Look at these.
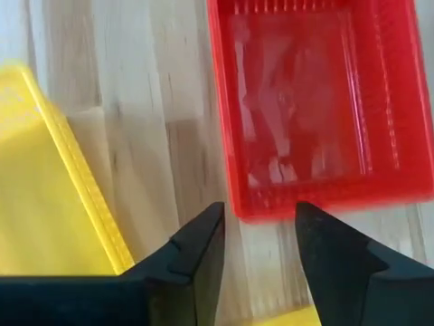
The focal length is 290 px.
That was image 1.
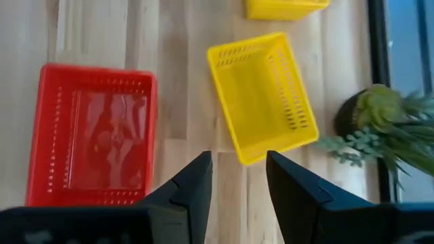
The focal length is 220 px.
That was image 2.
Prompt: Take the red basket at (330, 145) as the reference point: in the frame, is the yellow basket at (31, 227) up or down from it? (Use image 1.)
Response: down

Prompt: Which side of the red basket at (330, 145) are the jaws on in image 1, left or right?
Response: left

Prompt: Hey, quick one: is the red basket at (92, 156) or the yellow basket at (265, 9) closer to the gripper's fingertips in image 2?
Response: red basket

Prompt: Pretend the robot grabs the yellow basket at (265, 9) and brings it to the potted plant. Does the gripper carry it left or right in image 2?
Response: right

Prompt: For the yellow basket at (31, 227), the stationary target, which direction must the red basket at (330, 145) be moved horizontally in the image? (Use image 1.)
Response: left

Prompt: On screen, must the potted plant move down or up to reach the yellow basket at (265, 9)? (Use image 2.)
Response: up

